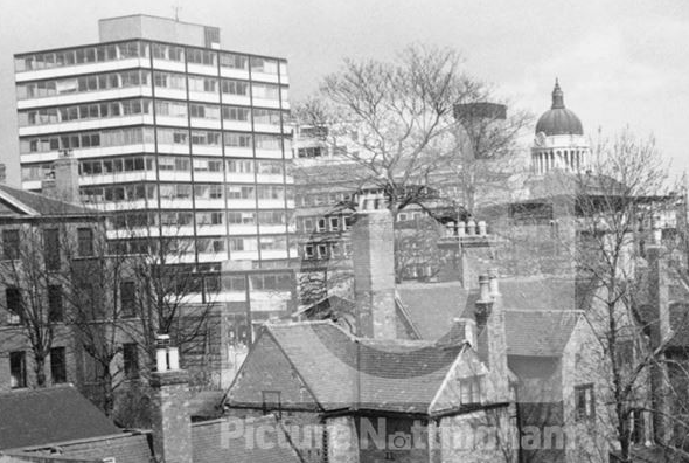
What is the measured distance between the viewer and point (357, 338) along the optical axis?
35161 millimetres

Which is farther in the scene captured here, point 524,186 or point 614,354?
point 524,186

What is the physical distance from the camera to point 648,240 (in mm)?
39063

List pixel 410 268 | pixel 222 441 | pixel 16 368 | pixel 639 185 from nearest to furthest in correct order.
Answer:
pixel 222 441 → pixel 639 185 → pixel 410 268 → pixel 16 368

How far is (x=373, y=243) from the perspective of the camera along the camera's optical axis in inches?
1393

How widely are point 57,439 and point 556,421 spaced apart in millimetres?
15392

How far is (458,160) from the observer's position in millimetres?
51152

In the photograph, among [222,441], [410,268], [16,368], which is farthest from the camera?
[16,368]

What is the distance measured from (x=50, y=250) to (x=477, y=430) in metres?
31.0

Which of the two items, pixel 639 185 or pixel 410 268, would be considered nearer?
pixel 639 185

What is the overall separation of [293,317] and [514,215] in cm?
1181

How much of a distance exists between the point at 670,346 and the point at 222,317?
34.2 m

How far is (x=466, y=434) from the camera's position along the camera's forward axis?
31.7 m

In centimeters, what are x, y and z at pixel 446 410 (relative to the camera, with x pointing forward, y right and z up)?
(3105, 264, -464)

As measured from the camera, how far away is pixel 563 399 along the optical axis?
33.4 metres

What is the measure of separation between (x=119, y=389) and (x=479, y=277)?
988 inches

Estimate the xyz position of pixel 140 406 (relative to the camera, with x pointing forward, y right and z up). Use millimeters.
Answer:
(54564, -9170, -7867)

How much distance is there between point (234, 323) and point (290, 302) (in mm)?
12223

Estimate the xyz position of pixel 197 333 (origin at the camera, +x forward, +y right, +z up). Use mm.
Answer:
(56889, -6869, -4801)

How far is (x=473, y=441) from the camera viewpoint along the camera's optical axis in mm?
31906

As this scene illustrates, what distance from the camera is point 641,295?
37045 millimetres

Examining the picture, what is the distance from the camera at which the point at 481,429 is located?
106 feet

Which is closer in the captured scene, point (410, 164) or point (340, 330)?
point (340, 330)
